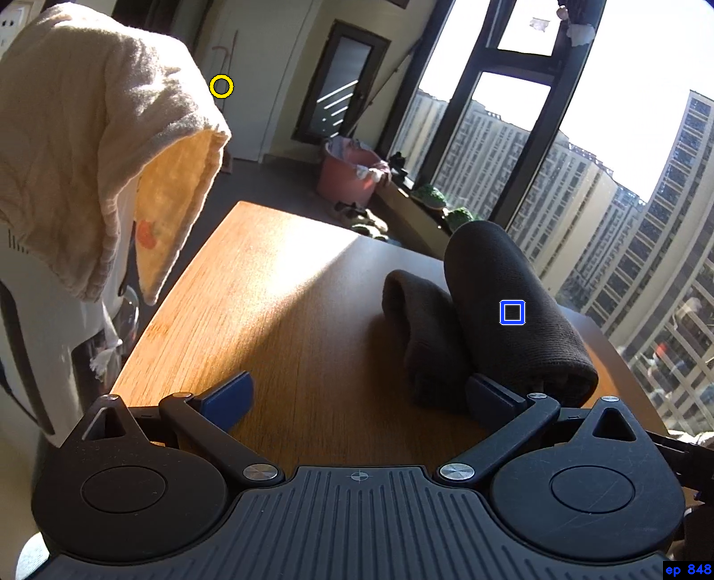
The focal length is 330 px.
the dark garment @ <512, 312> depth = 161 mm
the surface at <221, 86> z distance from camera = 1597 mm
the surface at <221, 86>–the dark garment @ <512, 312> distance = 2124 mm
